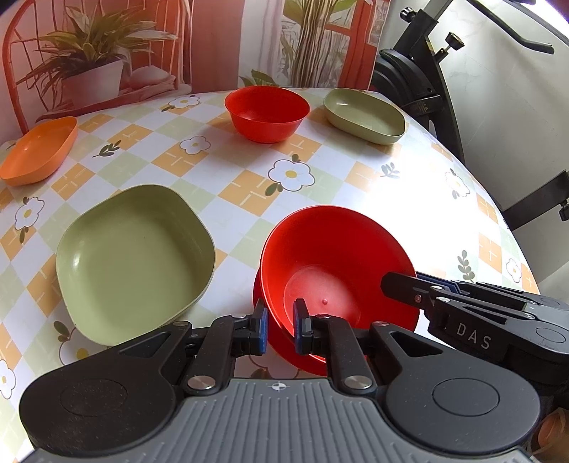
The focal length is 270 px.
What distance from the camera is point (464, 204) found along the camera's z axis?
33.2cm

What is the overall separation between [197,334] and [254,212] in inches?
7.18

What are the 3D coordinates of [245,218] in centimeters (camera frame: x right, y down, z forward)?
(-3.5, -2.1, 25.7)

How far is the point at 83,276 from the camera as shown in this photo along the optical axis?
0.608ft

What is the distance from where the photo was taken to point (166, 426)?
42 mm

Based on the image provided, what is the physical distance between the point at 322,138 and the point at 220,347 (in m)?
0.334

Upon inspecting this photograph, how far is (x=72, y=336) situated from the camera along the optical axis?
16.4cm

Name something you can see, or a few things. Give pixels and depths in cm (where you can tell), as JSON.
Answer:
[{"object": "green square plate", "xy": [135, 264], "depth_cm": 20.5}, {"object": "orange plate", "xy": [39, 150]}, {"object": "exercise bike", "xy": [427, 71], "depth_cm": 54.3}, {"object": "flowered tablecloth", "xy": [320, 185], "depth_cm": 29.7}]

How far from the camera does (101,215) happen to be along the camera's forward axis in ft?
0.682

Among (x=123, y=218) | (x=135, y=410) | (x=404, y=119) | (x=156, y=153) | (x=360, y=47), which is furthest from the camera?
(x=360, y=47)

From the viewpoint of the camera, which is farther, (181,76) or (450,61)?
(450,61)

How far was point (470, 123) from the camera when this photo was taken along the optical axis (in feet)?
2.302

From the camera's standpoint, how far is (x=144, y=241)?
0.711 feet

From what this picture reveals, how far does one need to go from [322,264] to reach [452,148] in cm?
63.7

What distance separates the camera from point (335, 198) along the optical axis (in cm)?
28.8

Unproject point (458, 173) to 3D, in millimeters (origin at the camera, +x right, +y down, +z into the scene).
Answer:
(304, -114, 379)

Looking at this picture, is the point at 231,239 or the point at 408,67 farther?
the point at 408,67

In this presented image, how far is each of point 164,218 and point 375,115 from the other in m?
0.385
